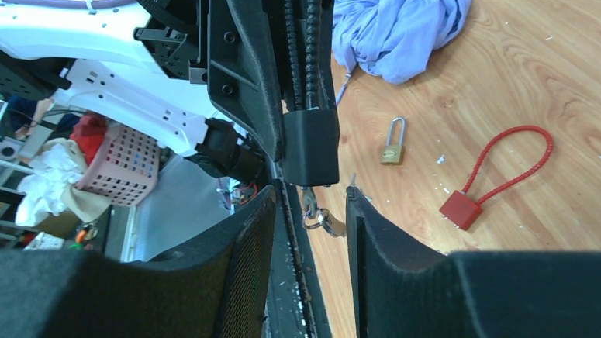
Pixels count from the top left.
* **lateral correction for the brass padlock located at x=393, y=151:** right
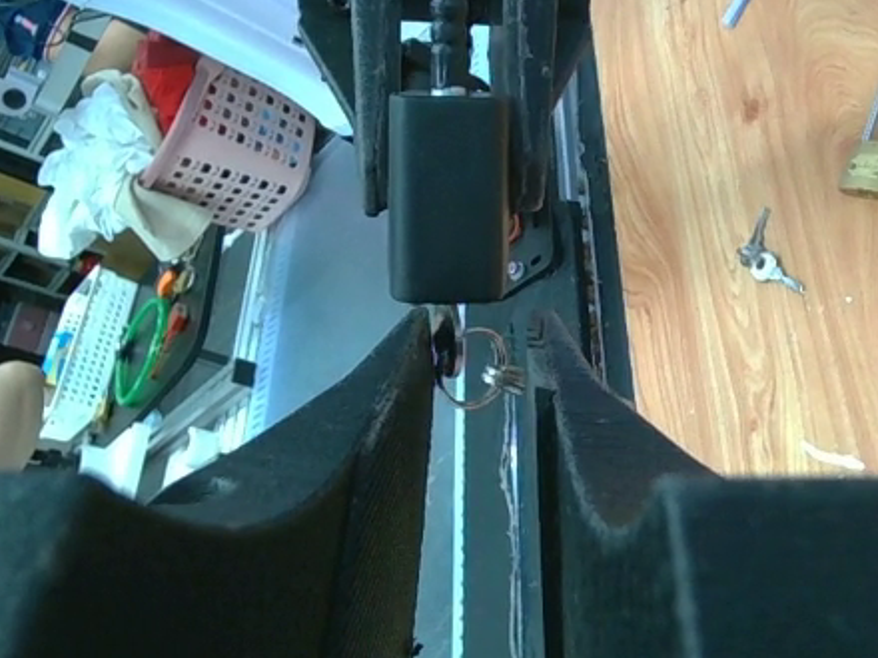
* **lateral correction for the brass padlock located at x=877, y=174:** right
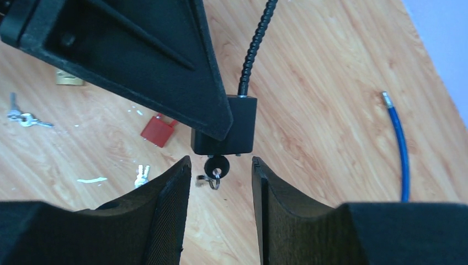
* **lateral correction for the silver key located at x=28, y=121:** left
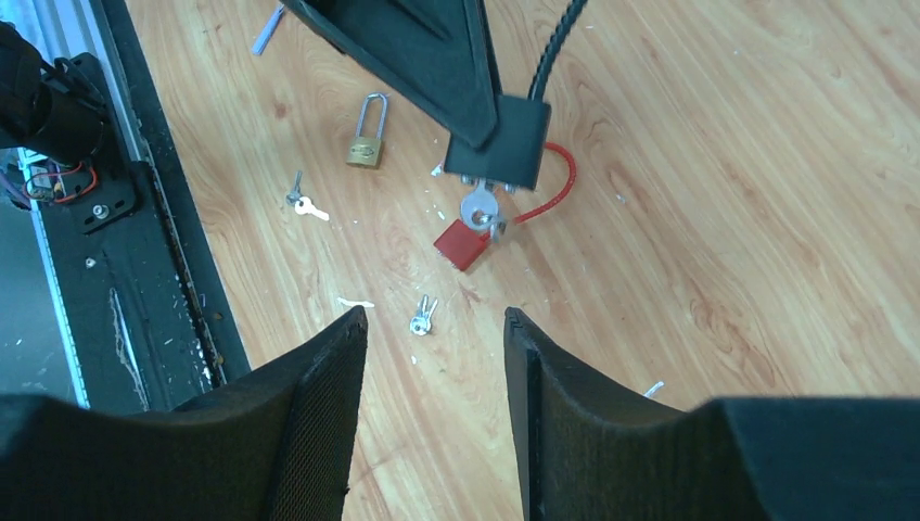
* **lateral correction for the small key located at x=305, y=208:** left
